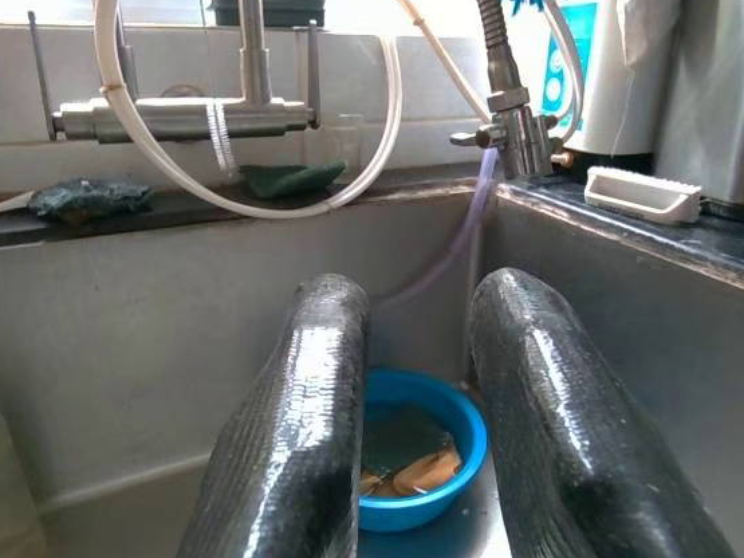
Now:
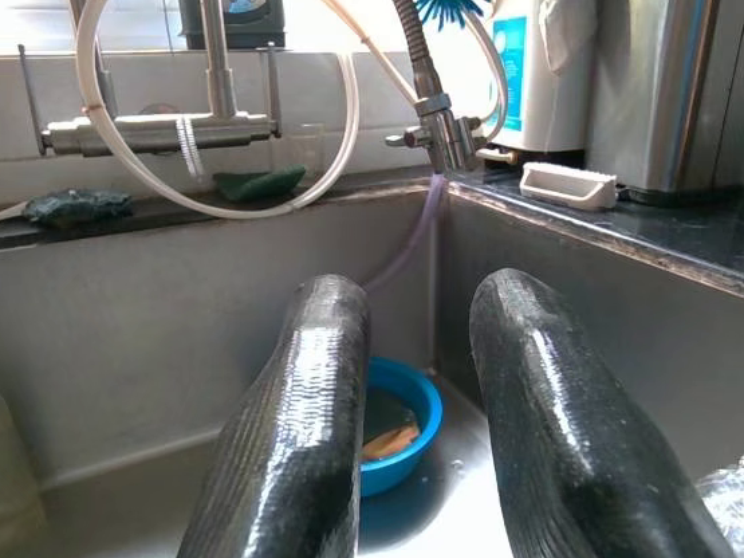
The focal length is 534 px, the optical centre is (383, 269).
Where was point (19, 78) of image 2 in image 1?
[28, 51]
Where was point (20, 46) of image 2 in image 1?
[31, 13]
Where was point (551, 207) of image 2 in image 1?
[623, 218]
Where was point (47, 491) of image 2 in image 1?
[48, 513]
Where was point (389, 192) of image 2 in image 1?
[432, 192]
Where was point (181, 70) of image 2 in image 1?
[210, 48]
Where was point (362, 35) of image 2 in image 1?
[416, 16]
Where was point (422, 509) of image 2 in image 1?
[463, 546]
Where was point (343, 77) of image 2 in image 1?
[386, 63]
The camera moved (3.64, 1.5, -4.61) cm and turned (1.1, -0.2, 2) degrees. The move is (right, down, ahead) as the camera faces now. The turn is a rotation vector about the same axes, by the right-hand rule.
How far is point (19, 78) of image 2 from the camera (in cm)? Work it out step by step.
Same point in image 1: (28, 51)
Lens distortion: small
With the camera's turn undone = (28, 51) rotated by (-1.1, 0.2, -2) degrees = (26, 76)
Parallax in x = 26 − 19 = 7 px, too small to triangulate
Estimated depth ≈ 39.9 cm
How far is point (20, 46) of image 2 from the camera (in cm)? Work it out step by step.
Same point in image 1: (31, 13)
Lens distortion: small
With the camera's turn undone = (31, 13) rotated by (-1.1, 0.2, -2) degrees = (28, 38)
Parallax in x = 28 − 20 = 8 px, too small to triangulate
Estimated depth ≈ 38.6 cm
